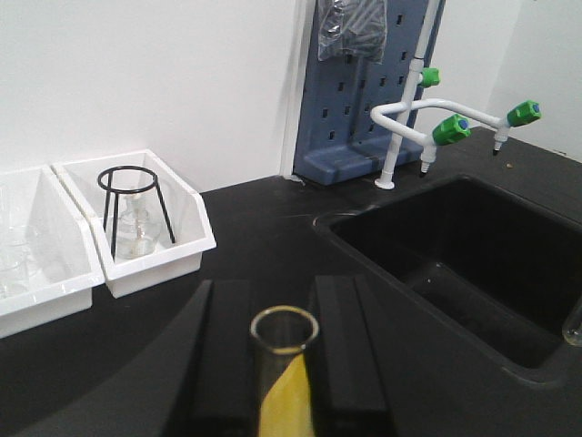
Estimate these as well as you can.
> Find the difference in distance from the camera, the surface at <474, 202> versus the surface at <233, 106>. Report lengths in meters. Just the number.
0.267
> Depth difference? the surface at <424, 198> vs. the surface at <173, 221>. Report lengths in meters. Just the number.
0.330
> The surface at <173, 221> from the surface at <104, 395>, distance (meters)? Just the number.
0.649
> Quick one: depth of the surface at <506, 158> (meters)? Just the number.
1.259
> Give me the depth of the surface at <104, 395>. Report lengths in meters. Just the number.
0.073
> What's the camera's distance to the surface at <476, 48> (meters)? Just the number.
1.293
> If you stretched a string from the surface at <474, 202> straight to the surface at <424, 198>, how long would it be (meters)? Just the number.
0.167
> The surface at <476, 48> is how far from the surface at <233, 106> (meters)? Just the number.
0.830
